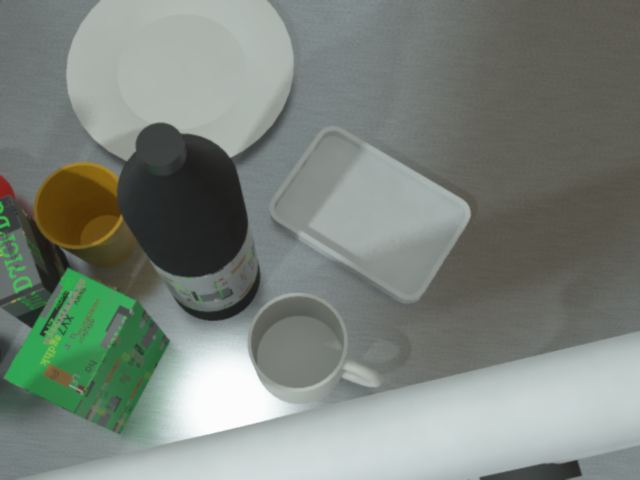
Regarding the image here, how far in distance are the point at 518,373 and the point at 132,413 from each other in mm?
469

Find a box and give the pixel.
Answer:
[26,264]

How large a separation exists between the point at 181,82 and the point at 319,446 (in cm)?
55.4

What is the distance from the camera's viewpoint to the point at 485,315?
2.742 feet

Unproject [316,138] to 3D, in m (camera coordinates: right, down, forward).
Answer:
(-0.004, -0.101, 0.875)

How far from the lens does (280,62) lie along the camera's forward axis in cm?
90.5

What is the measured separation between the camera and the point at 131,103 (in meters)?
0.900

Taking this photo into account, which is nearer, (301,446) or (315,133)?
(301,446)

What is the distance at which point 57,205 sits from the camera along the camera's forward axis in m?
0.799

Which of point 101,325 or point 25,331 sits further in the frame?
point 25,331

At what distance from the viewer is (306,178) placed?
2.873ft

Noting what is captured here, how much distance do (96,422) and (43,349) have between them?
86 millimetres

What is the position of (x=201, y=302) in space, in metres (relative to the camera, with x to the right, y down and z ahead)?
(-0.103, 0.055, 0.764)

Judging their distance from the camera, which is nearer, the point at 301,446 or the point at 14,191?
the point at 301,446

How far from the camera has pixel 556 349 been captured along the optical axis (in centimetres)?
82.6

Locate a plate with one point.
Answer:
(180, 70)

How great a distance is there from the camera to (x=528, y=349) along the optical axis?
2.709ft

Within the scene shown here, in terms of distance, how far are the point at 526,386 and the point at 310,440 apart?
11.2 centimetres

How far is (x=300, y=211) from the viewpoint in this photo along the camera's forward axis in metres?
0.865
